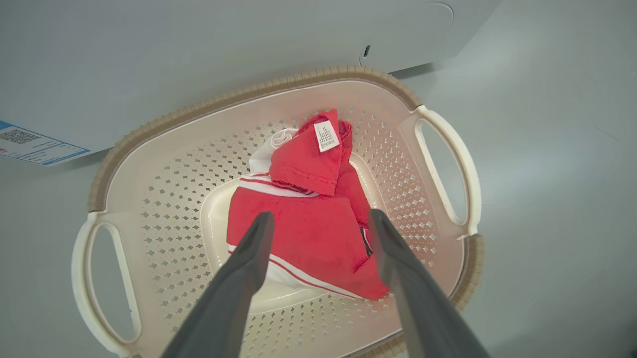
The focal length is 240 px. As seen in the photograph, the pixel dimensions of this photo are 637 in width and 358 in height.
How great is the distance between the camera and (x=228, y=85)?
0.256m
